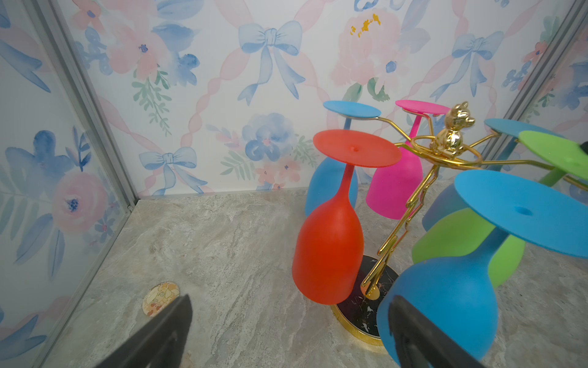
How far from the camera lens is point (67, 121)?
0.42m

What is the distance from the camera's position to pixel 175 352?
0.269 ft

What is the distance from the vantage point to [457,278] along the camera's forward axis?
0.16 metres

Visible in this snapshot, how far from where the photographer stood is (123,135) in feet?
1.68

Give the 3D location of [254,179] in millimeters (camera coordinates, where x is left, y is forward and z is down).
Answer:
(111, 647, -27)

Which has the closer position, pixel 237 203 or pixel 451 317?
pixel 451 317

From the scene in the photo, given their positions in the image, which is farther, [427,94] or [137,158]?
[427,94]

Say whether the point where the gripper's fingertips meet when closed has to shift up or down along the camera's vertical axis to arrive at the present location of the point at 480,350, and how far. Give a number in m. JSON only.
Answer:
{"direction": "down", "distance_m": 0.064}

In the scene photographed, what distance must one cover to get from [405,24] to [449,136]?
1.481 feet

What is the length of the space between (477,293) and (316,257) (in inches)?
5.08

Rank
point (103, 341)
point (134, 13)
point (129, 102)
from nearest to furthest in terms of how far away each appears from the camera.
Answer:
1. point (103, 341)
2. point (134, 13)
3. point (129, 102)

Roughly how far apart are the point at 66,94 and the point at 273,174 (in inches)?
18.93

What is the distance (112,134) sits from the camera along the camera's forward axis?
50.4 cm

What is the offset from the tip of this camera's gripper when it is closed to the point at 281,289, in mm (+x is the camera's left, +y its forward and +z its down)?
(15, 305, 131)

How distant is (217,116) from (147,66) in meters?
0.17

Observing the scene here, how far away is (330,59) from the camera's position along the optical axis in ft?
1.68

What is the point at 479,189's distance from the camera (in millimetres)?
136

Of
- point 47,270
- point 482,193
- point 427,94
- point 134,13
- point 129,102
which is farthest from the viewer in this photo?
point 427,94

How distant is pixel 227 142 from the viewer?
1.873 ft

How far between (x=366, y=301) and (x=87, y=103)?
67.6cm

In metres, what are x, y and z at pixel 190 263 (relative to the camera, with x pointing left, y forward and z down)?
(0.206, 0.430, 0.144)

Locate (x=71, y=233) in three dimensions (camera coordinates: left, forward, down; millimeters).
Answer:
(439, 414, 83)

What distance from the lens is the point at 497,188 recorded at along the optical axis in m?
0.14

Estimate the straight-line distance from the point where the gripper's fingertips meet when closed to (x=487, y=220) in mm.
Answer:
115

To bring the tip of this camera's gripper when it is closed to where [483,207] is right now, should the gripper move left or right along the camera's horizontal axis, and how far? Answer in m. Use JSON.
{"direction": "right", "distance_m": 0.115}

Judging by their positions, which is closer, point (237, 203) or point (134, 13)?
point (134, 13)

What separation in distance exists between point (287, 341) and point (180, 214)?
38.4 cm
